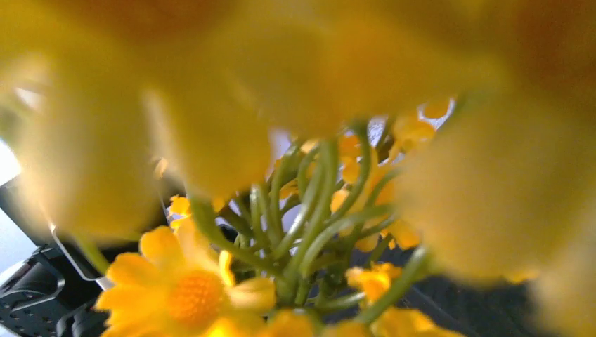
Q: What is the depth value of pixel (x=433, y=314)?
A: About 36.7 centimetres from the camera.
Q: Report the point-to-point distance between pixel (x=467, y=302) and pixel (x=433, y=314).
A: My estimate is 4.2 centimetres.
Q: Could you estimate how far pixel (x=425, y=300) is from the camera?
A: Approximately 38.6 centimetres.
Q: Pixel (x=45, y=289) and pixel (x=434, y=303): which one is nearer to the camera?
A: Pixel (x=45, y=289) is the nearer one.
